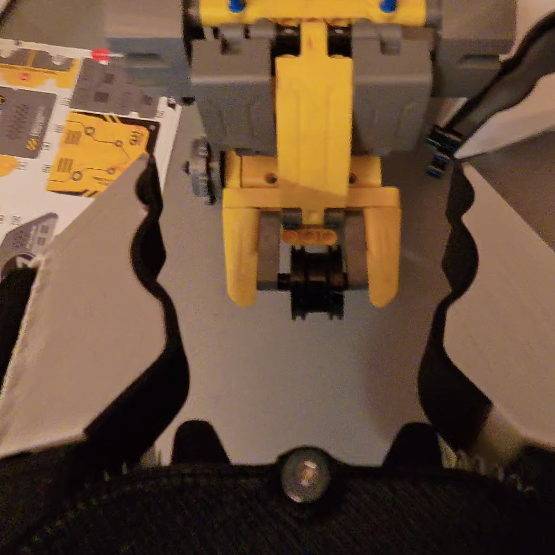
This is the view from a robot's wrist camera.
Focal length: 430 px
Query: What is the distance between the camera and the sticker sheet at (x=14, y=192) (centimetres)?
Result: 24.6
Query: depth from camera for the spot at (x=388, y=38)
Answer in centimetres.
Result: 11.8
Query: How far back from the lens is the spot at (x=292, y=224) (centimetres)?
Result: 15.5
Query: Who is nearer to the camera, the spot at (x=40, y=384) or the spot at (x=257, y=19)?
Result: spot at (x=40, y=384)
